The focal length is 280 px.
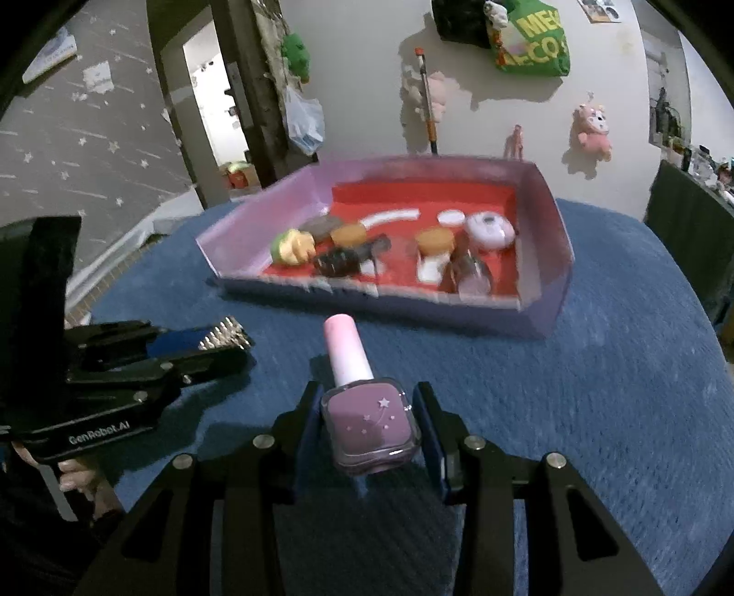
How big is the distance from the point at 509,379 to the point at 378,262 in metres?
0.164

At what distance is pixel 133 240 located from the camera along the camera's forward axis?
0.591m

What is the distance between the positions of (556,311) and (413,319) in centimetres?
9.9

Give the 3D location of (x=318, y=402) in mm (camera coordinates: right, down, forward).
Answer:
(-19, 33, 106)

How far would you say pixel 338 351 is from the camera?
4.96 inches

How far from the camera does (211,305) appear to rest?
275mm

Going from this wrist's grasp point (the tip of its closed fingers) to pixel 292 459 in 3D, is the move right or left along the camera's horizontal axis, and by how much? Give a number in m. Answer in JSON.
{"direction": "left", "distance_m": 0.023}

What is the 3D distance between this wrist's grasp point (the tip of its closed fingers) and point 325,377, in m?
0.060

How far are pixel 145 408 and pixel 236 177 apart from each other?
15.648ft

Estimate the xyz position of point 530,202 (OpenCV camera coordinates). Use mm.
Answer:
(182, -130, 258)

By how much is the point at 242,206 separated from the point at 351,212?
14.6cm

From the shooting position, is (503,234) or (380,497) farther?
(503,234)

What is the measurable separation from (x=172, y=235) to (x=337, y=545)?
70.3 cm

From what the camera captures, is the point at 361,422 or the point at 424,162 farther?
the point at 424,162

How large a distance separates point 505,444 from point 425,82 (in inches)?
50.35

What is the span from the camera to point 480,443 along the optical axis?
7.5cm

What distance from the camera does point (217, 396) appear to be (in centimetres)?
18.5

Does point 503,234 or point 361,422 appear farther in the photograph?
point 503,234

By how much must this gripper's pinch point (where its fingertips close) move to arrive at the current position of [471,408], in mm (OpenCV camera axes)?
(57, 15, 17)

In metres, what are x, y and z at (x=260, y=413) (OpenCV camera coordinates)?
(-0.071, 0.063, 0.169)

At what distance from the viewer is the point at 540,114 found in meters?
0.802

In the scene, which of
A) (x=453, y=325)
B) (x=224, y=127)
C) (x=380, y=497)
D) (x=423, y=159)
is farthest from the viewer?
(x=224, y=127)

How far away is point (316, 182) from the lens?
389 millimetres

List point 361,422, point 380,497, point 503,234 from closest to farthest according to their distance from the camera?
1. point 361,422
2. point 380,497
3. point 503,234

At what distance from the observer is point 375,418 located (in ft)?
0.327

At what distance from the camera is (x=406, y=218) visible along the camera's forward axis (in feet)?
1.063

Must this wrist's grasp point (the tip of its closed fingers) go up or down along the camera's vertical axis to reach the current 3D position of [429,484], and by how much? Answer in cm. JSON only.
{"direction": "down", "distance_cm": 4.7}
